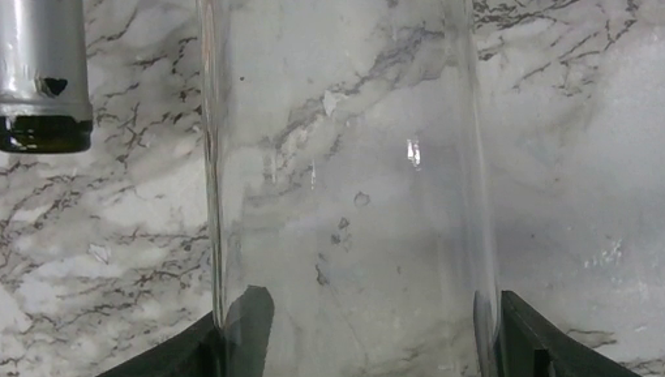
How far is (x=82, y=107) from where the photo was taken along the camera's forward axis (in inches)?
7.48

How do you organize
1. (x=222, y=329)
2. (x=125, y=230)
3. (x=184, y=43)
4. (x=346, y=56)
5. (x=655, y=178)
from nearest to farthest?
1. (x=222, y=329)
2. (x=655, y=178)
3. (x=346, y=56)
4. (x=184, y=43)
5. (x=125, y=230)

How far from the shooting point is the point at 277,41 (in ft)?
0.677

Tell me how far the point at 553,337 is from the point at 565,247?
0.309 feet

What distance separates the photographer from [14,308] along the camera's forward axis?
0.273 metres

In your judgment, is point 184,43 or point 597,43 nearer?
point 597,43

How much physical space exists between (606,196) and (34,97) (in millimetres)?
182

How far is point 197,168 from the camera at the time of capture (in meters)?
0.231

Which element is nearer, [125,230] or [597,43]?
[597,43]

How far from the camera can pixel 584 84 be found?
179 mm

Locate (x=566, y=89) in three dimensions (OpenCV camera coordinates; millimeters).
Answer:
(77, -33, 181)

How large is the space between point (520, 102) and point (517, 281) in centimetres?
6.2

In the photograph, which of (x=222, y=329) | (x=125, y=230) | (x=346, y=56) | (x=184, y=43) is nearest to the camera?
(x=222, y=329)

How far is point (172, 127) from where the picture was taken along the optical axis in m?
0.232

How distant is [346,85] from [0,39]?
0.342ft

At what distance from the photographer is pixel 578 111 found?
0.180 m

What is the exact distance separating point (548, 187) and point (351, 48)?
8.3 centimetres

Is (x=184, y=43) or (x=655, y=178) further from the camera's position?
(x=184, y=43)

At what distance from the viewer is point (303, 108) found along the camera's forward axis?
0.205 metres

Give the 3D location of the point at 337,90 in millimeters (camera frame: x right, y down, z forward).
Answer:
(2, -34, 203)

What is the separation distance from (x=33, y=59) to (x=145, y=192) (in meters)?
0.073

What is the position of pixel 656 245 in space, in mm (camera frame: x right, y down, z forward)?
(108, 19, 176)

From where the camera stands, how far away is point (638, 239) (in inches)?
7.02
